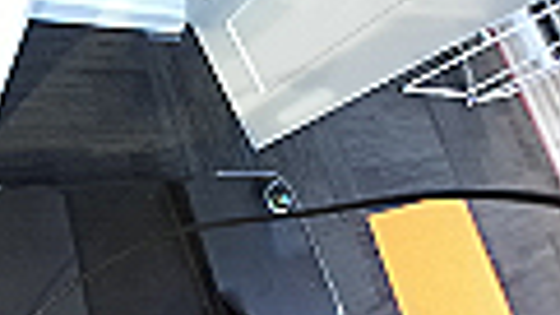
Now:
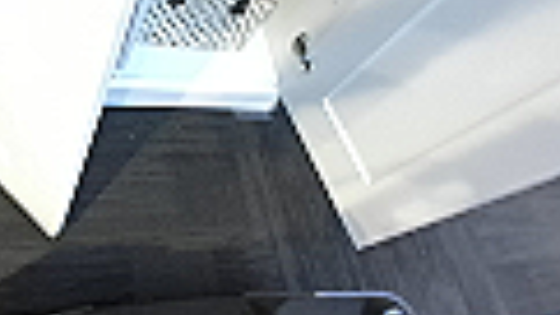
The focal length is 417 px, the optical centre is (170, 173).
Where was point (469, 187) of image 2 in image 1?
[334, 92]
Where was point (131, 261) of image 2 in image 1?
[56, 165]
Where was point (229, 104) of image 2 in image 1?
[141, 25]
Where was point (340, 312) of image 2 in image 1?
[235, 188]
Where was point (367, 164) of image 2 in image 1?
[262, 77]
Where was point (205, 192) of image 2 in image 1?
[122, 105]
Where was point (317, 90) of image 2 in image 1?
[220, 12]
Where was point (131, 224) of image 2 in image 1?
[54, 132]
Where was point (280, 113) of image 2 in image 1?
[187, 35]
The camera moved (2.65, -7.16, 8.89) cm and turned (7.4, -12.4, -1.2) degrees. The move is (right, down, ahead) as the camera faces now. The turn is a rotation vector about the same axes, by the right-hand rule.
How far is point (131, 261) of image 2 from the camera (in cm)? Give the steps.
Match in image 1: (56, 165)
Lens distortion: small
Without the rotation = (56, 165) rotated by (-7.4, 12.4, 1.2) degrees = (148, 217)
Shift in y = 217 - 261 = -44 px
Pixels from centre = 217 - 173 = 44 px
Depth = (focal length * move down - pixels from centre * move ahead) / shift = (417 * (-7.16) - 44 * 8.89) / (-44) = (-2985.72 - 391.16) / (-44) = -3376.88 / (-44) = 76.7 cm
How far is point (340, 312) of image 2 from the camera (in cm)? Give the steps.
Match in image 1: (235, 188)
Lens distortion: small
Without the rotation = (235, 188) rotated by (-7.4, 12.4, 1.2) degrees = (333, 248)
Shift in y = 248 - 312 = -64 px
Pixels from centre = 248 - 173 = 75 px
Depth = (focal length * move down - pixels from centre * move ahead) / shift = (417 * (-7.16) - 75 * 8.89) / (-64) = (-2985.72 - 666.75) / (-64) = -3652.47 / (-64) = 57.1 cm
